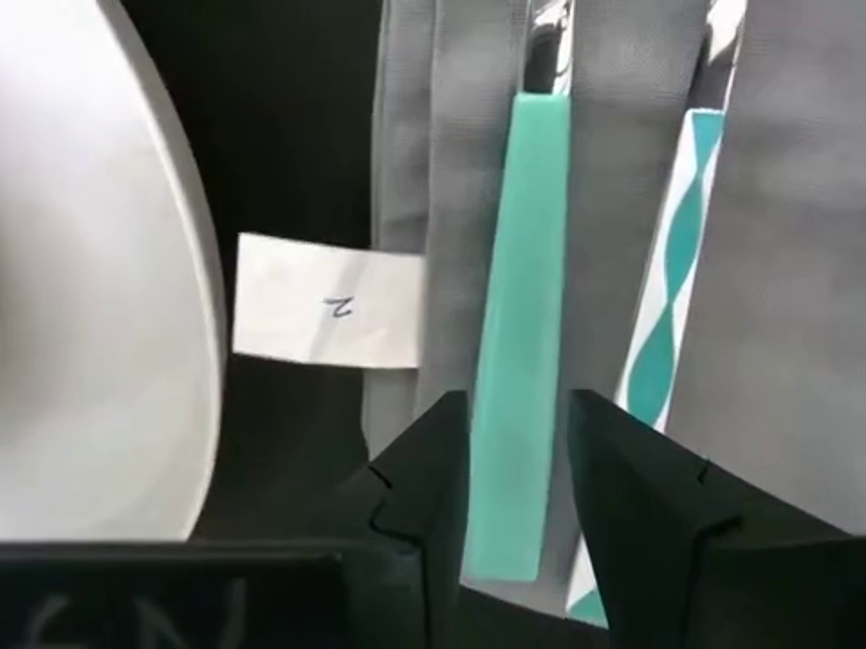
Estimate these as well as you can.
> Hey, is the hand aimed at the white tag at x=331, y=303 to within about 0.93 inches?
No
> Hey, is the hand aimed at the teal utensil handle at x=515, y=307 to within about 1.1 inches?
Yes
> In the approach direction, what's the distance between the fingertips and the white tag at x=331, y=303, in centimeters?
Roughly 2.5 centimeters
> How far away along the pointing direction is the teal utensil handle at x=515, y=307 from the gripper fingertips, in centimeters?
Roughly 1.5 centimeters
